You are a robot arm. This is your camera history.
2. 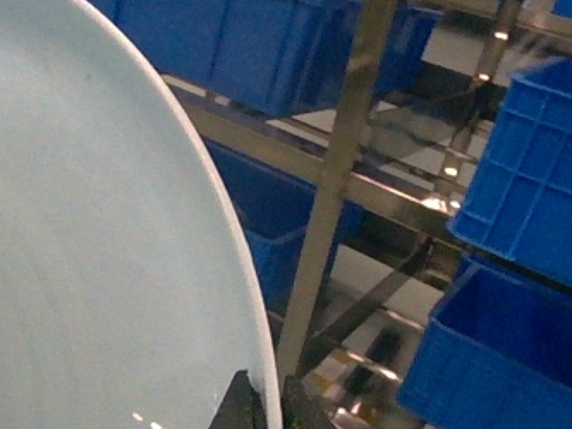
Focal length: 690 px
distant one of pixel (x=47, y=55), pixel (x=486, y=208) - Pixel (x=486, y=208)
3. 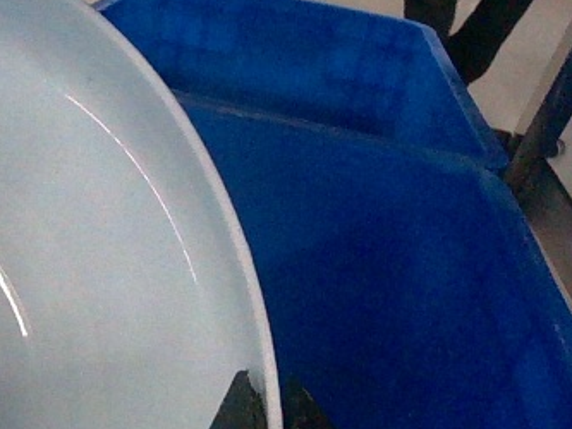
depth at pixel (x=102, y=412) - 11cm
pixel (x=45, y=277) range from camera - 12cm
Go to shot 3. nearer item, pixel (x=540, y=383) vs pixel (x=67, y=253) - Pixel (x=67, y=253)
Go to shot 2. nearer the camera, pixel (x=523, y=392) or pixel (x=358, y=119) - Pixel (x=358, y=119)
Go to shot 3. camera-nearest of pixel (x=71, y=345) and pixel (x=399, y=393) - Pixel (x=71, y=345)
